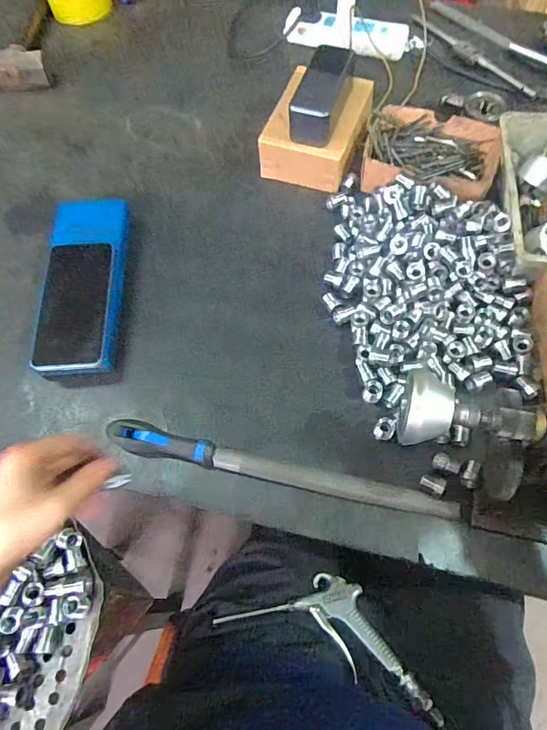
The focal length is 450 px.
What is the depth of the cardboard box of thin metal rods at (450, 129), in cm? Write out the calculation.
Endpoints: (363, 148), (500, 159)
Physical size ≈ 18.8 cm
Size in pixels = √((500 − 363)² + (159 − 148)²) = 137 px
Depth = focal length × physical size ÷ size in pixels = 450 × 18.8 ÷ 137 = 61.8 cm
